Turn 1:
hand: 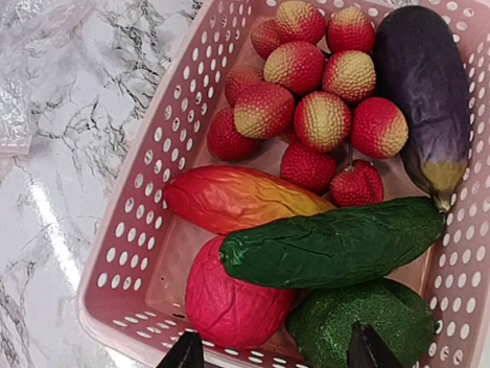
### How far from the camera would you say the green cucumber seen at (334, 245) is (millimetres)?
Approx. 162 millimeters

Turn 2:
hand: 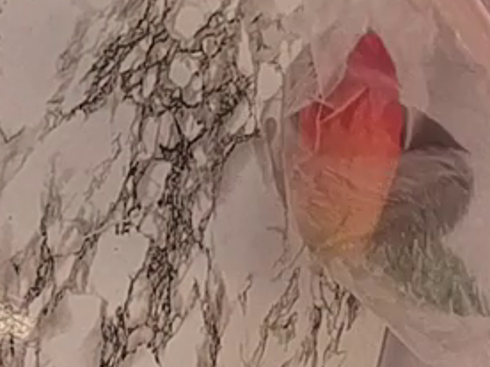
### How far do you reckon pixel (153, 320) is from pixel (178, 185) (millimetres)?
Approx. 104 millimeters

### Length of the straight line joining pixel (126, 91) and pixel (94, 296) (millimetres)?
Approx. 151 millimeters

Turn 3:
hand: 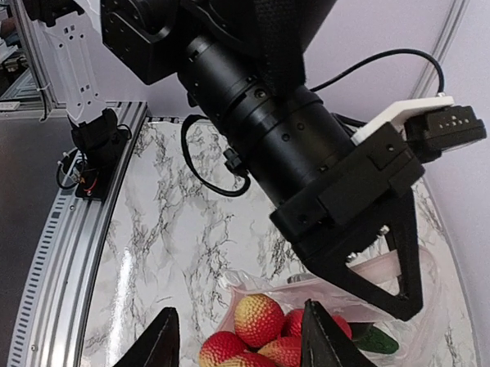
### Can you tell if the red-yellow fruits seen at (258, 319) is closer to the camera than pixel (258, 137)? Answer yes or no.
No

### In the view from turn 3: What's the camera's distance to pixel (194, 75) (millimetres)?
Approx. 152 millimeters

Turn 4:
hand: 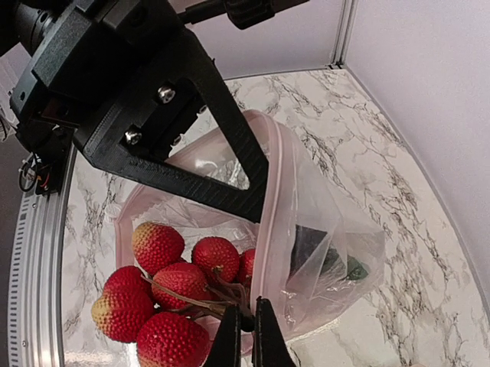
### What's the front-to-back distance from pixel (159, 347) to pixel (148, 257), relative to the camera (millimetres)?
Approx. 51 millimeters

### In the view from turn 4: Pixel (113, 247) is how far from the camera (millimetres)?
Approx. 387 millimeters

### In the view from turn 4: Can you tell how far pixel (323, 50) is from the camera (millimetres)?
Approx. 675 millimeters

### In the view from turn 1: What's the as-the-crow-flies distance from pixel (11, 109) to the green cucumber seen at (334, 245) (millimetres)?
Approx. 329 millimeters

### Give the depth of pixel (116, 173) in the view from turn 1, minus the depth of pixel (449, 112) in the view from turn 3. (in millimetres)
148 millimeters

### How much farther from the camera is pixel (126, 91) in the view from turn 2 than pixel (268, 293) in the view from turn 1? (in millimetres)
254 millimeters

